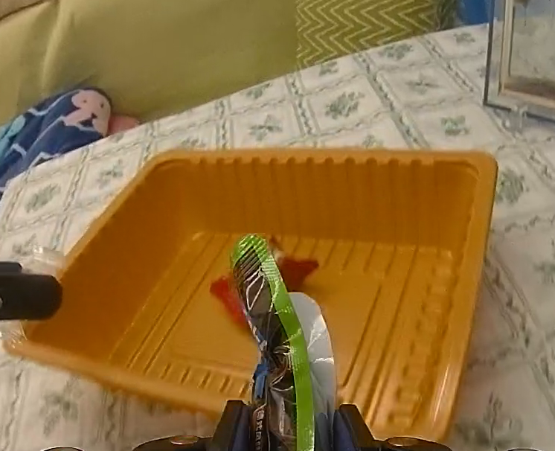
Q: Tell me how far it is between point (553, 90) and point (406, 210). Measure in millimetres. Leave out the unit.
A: 195
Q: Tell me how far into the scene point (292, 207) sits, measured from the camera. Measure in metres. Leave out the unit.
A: 0.411
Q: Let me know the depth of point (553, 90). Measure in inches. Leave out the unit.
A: 17.0
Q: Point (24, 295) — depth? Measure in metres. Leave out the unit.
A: 0.190
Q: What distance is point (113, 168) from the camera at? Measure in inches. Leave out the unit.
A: 23.6
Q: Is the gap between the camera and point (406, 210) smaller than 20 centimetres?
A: no
